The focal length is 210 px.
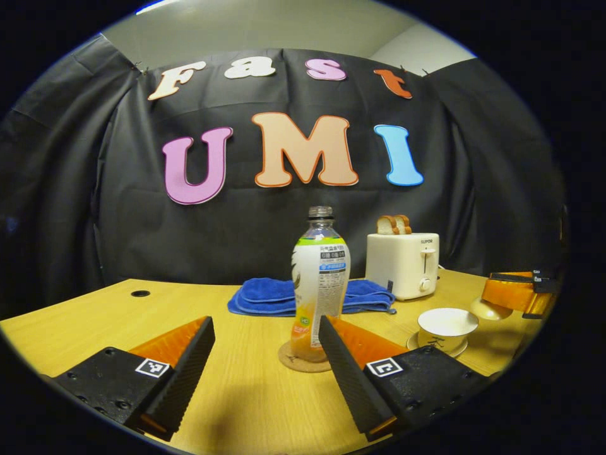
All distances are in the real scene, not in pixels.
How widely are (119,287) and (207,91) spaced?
2.978 ft

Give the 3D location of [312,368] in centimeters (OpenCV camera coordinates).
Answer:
(1.9, 18.7, 18.4)

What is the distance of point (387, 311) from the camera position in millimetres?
329

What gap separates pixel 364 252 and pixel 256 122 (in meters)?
0.644

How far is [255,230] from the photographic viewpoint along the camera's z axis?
62.2 centimetres

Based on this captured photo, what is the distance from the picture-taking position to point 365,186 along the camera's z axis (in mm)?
681

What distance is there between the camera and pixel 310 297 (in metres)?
0.188

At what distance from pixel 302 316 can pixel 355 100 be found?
929mm

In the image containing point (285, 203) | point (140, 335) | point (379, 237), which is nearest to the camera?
point (140, 335)

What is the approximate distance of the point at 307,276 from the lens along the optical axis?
18.9cm

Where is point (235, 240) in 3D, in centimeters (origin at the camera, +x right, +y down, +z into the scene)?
(-21.2, 4.7, 61.1)

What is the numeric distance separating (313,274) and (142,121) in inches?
36.27

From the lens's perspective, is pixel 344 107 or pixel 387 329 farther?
pixel 344 107

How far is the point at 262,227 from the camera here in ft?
2.052

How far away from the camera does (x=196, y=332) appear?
0.331 feet

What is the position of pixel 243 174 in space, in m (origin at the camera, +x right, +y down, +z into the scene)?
(-0.189, -0.198, 0.619)

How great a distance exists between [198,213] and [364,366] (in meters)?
0.652

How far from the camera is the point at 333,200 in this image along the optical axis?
26.08 inches

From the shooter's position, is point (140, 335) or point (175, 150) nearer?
point (140, 335)

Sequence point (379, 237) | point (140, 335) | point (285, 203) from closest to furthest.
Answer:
point (140, 335), point (379, 237), point (285, 203)

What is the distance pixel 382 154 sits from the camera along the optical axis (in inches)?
27.54

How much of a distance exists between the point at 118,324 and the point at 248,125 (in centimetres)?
76.0

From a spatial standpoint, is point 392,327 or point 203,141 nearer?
point 392,327
